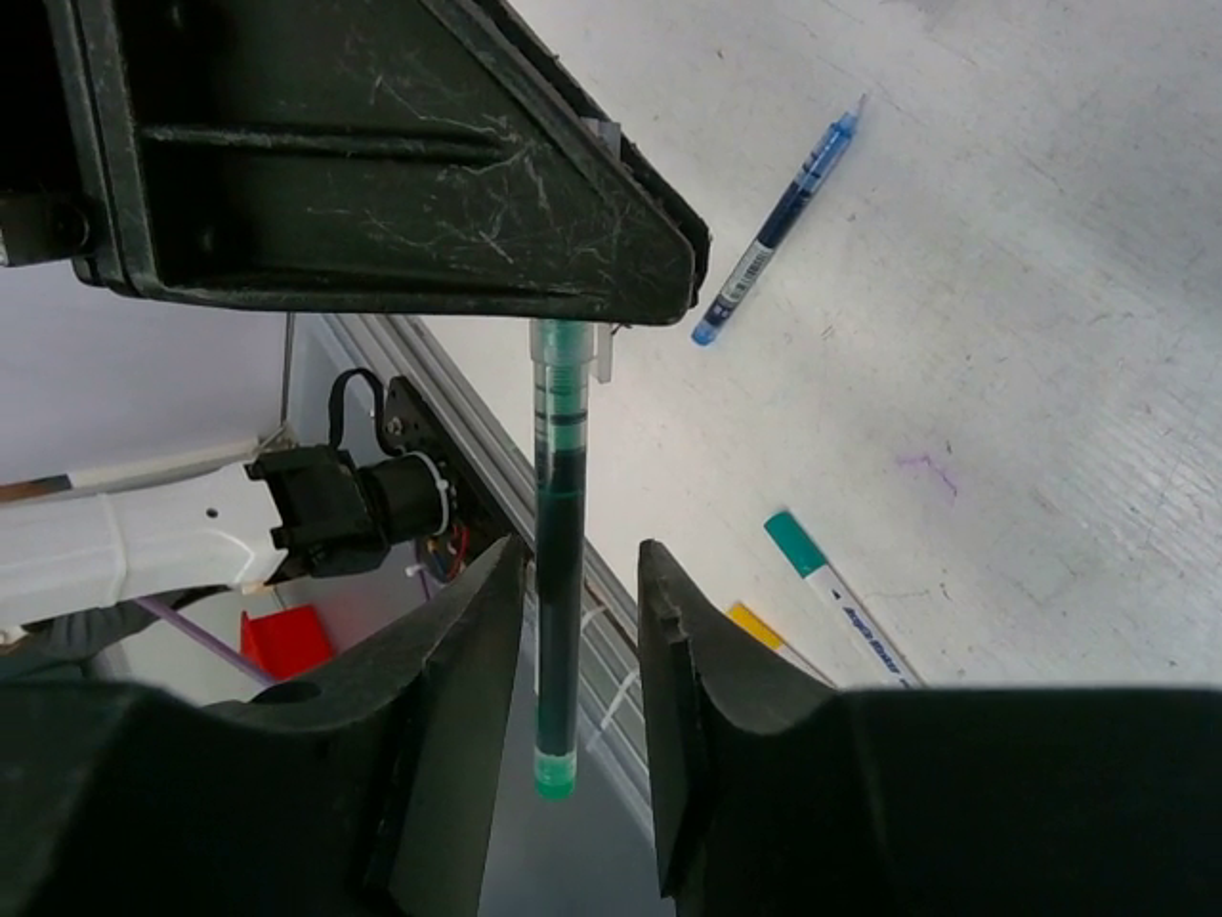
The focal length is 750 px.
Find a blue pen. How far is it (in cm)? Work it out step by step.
Position in the image: (825, 153)
Edges: (697, 343), (866, 95)
Size in the image = sqrt((866 - 697)^2 + (343 - 95)^2) = 300 px
Real size: about 12.1 cm
Distance from the camera = focal length * real size / size in the image = 750 * 12.1 / 300 = 30.2 cm
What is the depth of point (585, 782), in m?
0.53
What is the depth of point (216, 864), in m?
0.04
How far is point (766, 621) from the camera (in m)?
0.36
